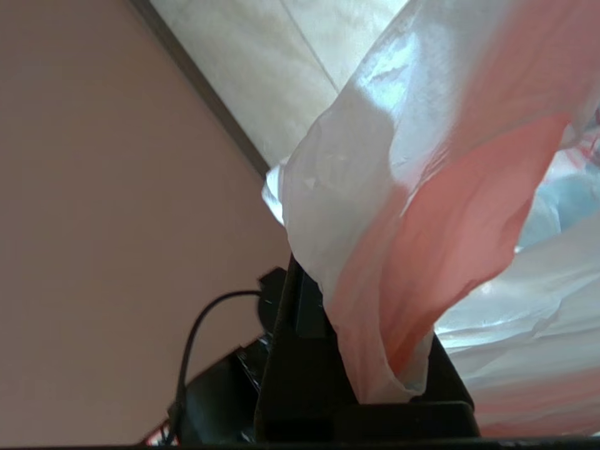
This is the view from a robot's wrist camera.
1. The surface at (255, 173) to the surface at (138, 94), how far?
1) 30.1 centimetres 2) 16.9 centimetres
1)
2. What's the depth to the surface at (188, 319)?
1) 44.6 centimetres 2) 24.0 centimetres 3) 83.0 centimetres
3)
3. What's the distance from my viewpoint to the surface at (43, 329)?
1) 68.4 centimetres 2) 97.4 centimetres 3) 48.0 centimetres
1)
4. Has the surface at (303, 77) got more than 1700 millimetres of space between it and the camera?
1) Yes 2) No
2)
